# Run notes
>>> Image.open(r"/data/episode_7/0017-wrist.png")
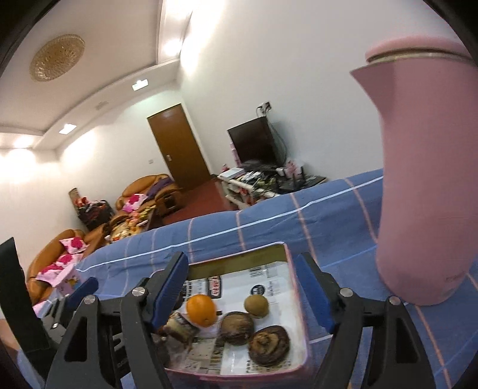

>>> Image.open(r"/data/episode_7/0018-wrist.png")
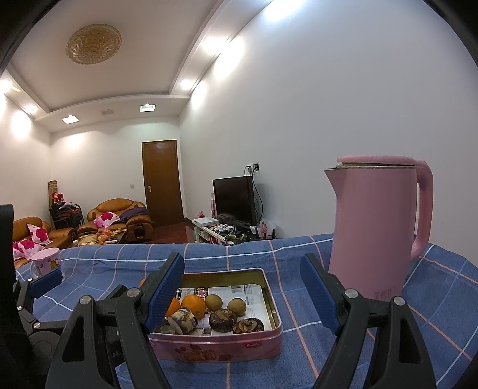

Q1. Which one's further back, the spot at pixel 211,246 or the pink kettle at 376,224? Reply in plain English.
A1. The spot at pixel 211,246, by depth.

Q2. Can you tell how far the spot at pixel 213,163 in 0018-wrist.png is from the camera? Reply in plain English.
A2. 260.4 cm or so.

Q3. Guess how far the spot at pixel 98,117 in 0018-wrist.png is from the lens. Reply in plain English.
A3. Around 287.2 cm.

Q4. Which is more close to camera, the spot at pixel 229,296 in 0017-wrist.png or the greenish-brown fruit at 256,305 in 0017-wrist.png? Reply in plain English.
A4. It looks like the greenish-brown fruit at 256,305 in 0017-wrist.png is nearer.

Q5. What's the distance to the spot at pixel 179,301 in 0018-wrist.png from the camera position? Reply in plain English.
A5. Around 27.6 cm.

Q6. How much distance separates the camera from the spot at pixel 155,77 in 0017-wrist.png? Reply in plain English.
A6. Roughly 291.0 cm.

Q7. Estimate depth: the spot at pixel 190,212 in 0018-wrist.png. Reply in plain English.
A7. It's 404.0 cm away.

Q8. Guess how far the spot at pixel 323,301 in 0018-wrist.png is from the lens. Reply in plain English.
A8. Around 7.8 cm.

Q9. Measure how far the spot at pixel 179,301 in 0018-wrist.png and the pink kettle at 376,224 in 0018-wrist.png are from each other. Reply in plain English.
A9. Just about 31.9 cm.

